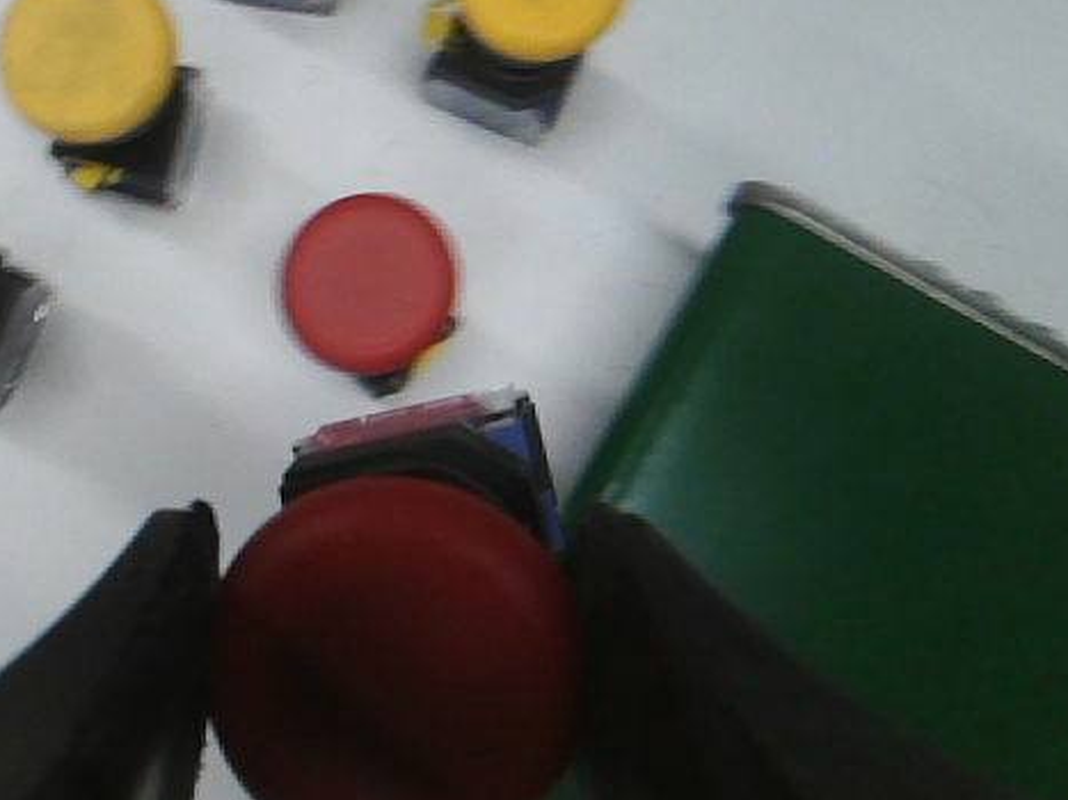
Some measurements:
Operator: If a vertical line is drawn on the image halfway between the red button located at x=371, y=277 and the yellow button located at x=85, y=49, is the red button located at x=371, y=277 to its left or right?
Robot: Right.
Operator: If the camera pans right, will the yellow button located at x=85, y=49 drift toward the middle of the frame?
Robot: No.
